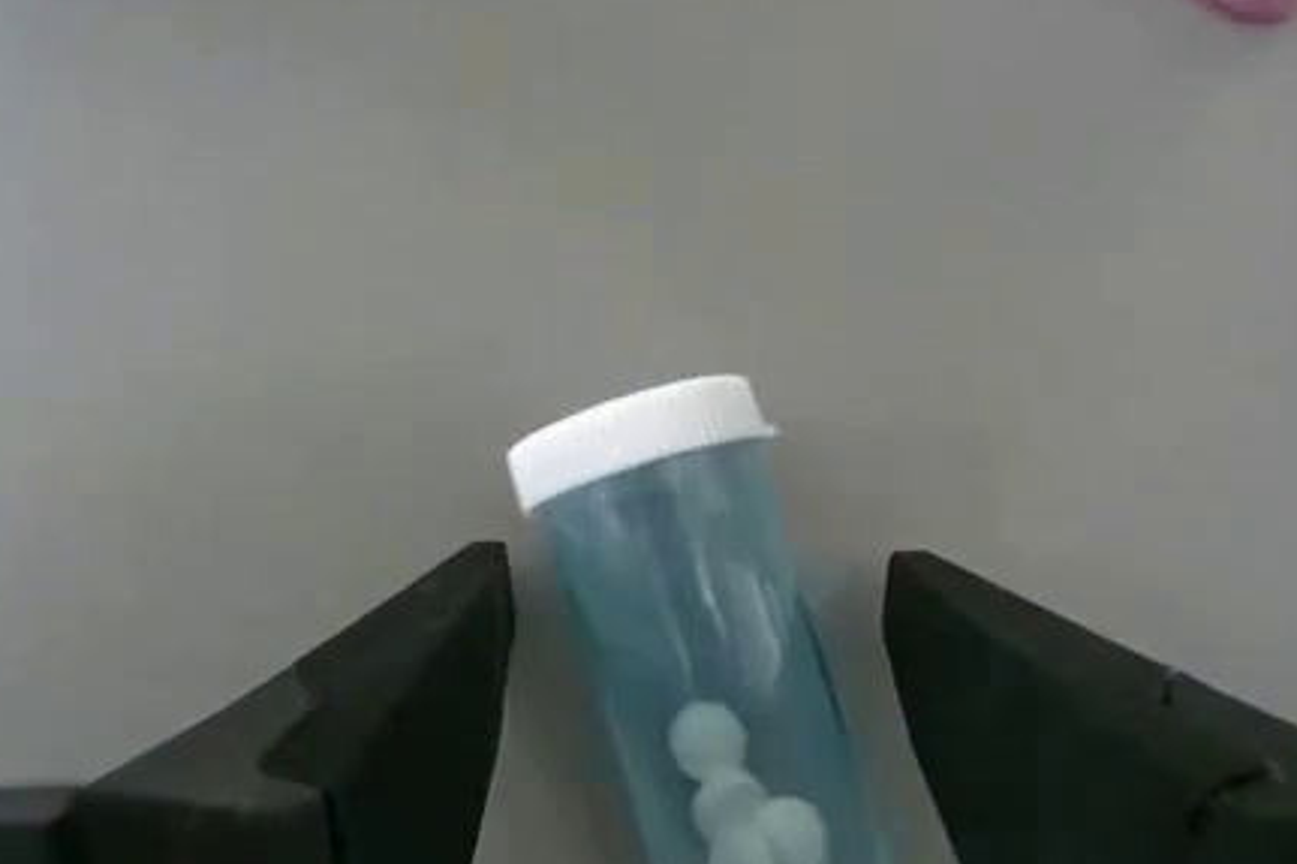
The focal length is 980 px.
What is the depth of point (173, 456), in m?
0.112
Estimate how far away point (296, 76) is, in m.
0.124
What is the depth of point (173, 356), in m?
0.114
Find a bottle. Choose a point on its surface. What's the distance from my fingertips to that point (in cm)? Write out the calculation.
Where the fingertips would meet: pixel (703, 588), depth ≈ 11.0 cm
Bottle: pixel (642, 480), depth ≈ 9.8 cm
Forward = object depth − fingertip depth = 9.8 − 11.0 = -1.2 cm
Right of the fingertips ≈ -0.7 cm
Down from the fingertips ≈ -1.3 cm
Total distance = √(forward² + right² + down²) = √((-1.2)² + (-0.7)² + (-1.3)²) = 1.9 cm
